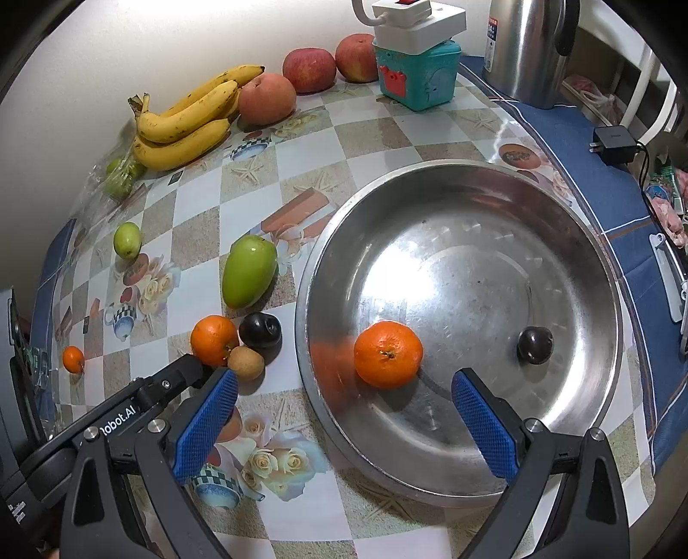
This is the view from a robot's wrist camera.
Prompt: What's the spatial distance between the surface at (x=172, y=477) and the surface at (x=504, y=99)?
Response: 457 millimetres.

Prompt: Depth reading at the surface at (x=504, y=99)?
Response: 235 millimetres.

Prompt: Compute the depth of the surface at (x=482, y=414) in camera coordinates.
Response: 79 millimetres.

